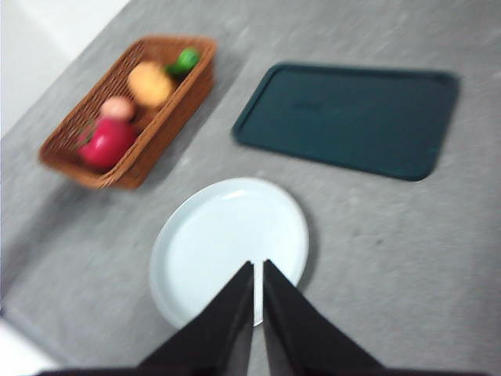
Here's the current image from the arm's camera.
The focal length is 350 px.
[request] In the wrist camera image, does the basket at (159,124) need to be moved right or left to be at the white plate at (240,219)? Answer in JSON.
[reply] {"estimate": "right"}
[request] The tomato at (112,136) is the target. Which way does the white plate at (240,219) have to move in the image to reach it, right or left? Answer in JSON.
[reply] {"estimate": "left"}
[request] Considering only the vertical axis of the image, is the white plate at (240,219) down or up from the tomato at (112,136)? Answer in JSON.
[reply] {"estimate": "down"}
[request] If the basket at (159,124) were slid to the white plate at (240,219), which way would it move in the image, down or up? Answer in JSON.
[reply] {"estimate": "down"}
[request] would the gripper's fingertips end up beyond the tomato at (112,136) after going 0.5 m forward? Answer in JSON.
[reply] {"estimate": true}
